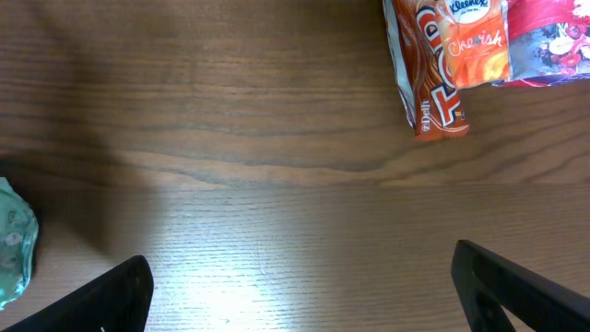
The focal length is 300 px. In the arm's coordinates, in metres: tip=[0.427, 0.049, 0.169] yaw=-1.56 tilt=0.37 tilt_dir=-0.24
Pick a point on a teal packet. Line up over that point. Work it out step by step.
Teal packet: pixel (19, 226)
Spot straight below the gripper: (274, 190)
Gap right in the image ≈ -0.200 m
Gap up in the image ≈ -0.024 m
Image right, in the arm's axes = (cos(yaw), sin(yaw)) = (cos(-1.56), sin(-1.56)) = (0.011, -1.000)
Image up, in the arm's axes = (-sin(yaw), cos(yaw)) = (1.000, 0.011)
Move = gap right · image right + gap up · image up = -0.200 · (0.011, -1.000) + (-0.024) · (1.000, 0.011) = (-0.026, 0.200) m
Goal = tip + move = (0.427, 0.049) + (-0.026, 0.200) = (0.401, 0.249) m
Length of the move = √((-0.026)² + 0.200²) = 0.202 m
Lined up before moving (within 0.02 m)? 0.202 ≥ 0.02, so no
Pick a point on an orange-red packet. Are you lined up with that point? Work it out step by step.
Orange-red packet: pixel (472, 21)
Spot straight below the gripper: (274, 190)
Gap right in the image ≈ 0.155 m
Gap up in the image ≈ 0.140 m
Image right, in the arm's axes = (cos(yaw), sin(yaw)) = (cos(-1.56), sin(-1.56)) = (0.011, -1.000)
Image up, in the arm's axes = (-sin(yaw), cos(yaw)) = (1.000, 0.011)
Move = gap right · image right + gap up · image up = 0.155 · (0.011, -1.000) + 0.140 · (1.000, 0.011) = (0.142, -0.153) m
Goal = tip + move = (0.427, 0.049) + (0.142, -0.153) = (0.569, -0.104) m
Length of the move = √(0.142² + (-0.153)²) = 0.209 m
Lined up (within 0.02 m)? 0.209 ≥ 0.02, so no
